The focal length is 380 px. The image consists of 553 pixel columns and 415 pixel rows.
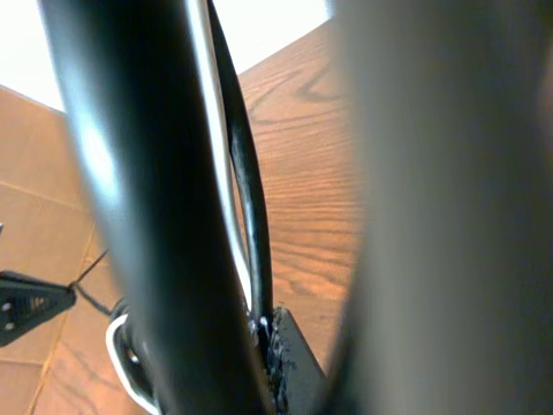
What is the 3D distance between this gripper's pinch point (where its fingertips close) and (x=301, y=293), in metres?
0.272

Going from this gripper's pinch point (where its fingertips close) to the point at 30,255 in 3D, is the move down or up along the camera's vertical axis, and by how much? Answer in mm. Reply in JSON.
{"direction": "down", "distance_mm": 81}

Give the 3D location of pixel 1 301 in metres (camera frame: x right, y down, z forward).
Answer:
(-0.282, 0.097, 0.364)

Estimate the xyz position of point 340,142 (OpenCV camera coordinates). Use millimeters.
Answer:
(65, -67, 390)

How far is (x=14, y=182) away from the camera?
0.846 m

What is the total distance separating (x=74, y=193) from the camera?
0.934 metres

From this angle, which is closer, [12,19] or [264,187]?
[264,187]

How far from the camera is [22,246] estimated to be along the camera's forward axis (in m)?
0.851

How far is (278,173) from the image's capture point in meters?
0.450

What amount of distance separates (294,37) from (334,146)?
22.4 centimetres

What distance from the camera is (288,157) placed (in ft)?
1.462

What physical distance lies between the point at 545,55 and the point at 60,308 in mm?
493

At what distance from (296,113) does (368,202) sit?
17.7 centimetres

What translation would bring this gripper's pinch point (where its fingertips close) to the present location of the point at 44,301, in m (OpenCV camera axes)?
(-0.244, 0.067, 0.292)

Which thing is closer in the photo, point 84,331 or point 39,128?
point 84,331

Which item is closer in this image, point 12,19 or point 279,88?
point 279,88

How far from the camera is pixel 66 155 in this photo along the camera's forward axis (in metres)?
0.924

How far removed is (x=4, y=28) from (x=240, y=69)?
0.454 metres

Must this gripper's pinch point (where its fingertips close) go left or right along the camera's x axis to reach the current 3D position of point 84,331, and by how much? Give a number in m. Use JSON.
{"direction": "left", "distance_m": 0.397}

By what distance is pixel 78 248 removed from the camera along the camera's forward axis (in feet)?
3.067

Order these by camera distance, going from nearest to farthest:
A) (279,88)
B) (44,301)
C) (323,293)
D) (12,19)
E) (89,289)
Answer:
(323,293) < (44,301) < (279,88) < (12,19) < (89,289)

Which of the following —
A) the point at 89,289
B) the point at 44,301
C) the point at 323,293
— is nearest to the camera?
the point at 323,293

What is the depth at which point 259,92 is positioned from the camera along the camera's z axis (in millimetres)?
551

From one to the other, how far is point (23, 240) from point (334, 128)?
82.1 cm

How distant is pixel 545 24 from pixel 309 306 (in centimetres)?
28.4

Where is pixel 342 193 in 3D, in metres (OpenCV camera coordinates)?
(0.063, -0.014, 0.365)

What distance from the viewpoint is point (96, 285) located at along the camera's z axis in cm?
80.3
